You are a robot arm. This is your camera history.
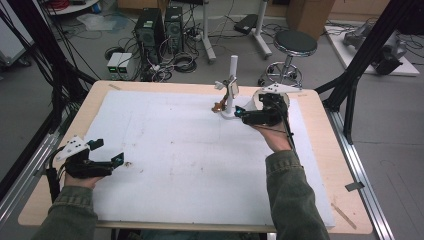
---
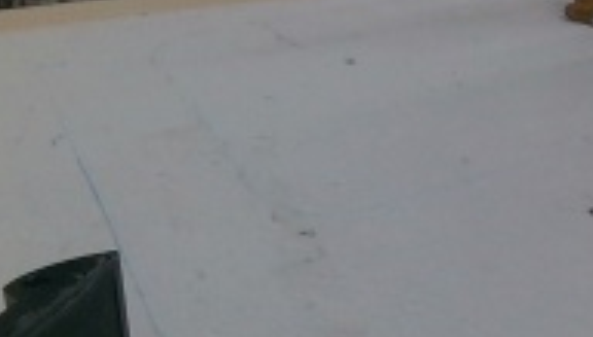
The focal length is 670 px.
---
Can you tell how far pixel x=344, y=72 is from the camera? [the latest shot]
Approx. 13.8 in.
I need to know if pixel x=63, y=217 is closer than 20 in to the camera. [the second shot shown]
Yes.
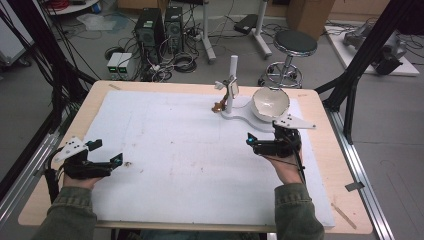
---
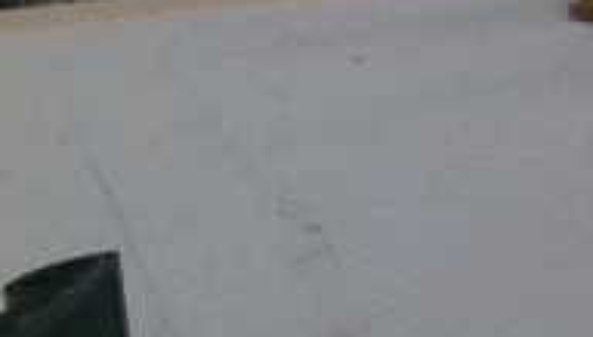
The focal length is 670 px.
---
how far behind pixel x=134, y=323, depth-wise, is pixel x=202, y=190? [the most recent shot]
Approx. 2.3 in.
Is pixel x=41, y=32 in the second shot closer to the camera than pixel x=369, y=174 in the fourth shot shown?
No.
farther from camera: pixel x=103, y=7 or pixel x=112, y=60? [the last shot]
Pixel x=103, y=7.
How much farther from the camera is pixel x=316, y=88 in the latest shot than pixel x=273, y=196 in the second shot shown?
2.9 in.
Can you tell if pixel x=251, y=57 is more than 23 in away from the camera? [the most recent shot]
No.
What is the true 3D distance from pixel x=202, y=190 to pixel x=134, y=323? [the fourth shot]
Approx. 2.8 in.
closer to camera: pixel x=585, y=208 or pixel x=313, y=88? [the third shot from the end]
Pixel x=585, y=208.
